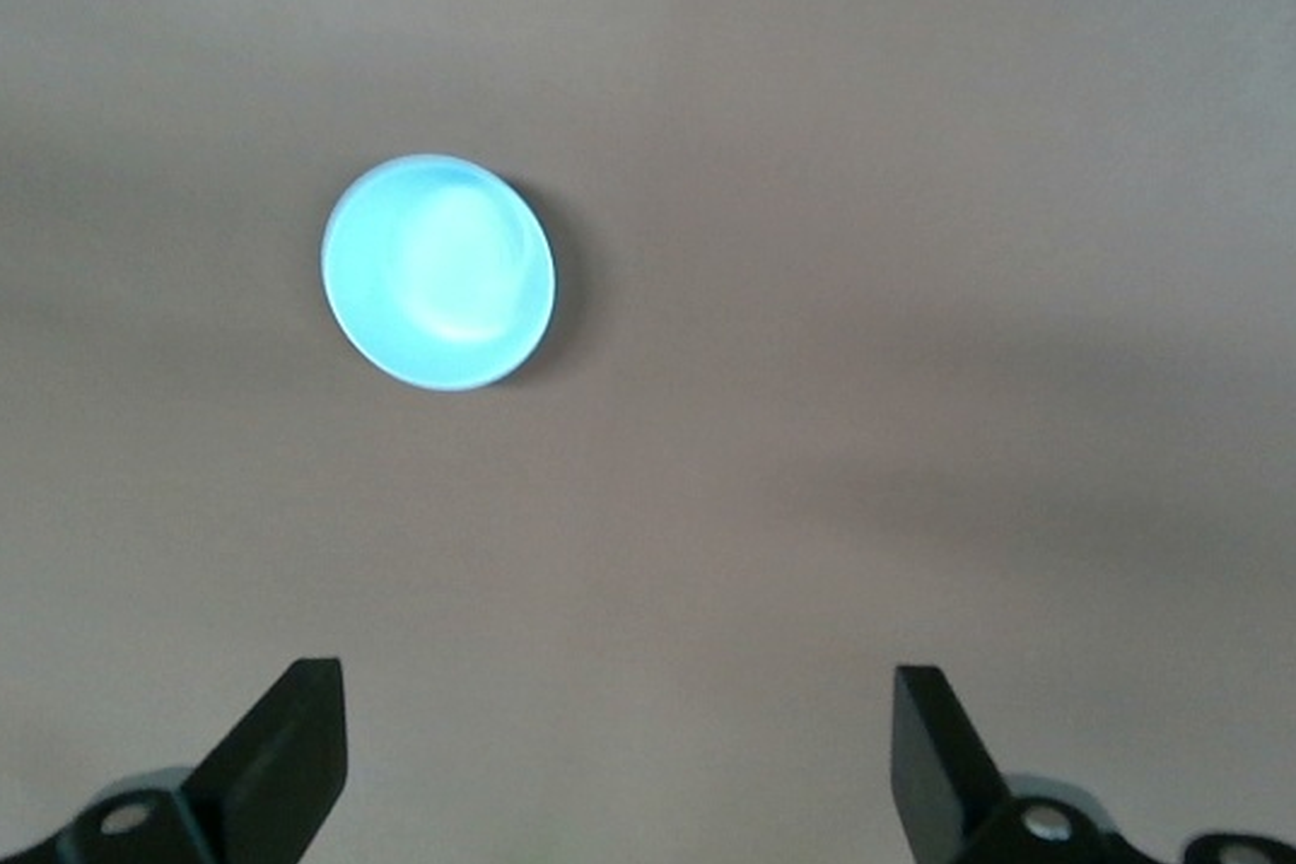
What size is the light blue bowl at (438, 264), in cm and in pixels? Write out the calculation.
Actual size ≈ 12.4 cm
Edge pixels: (438, 158), (438, 389)
Size in pixels = 389 − 158 = 231 px
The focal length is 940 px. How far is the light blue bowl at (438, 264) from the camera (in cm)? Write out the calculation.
Distance from the camera = focal length × actual size / size in pixels = 940 × 12.4 / 231 = 50.5 cm
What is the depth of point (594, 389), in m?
0.532
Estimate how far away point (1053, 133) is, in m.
0.482
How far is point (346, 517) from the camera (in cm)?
56.2
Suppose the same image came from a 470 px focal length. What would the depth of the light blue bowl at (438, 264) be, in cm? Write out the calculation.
Distance from the camera = focal length × actual size / size in pixels = 470 × 12.4 / 231 = 25.2 cm
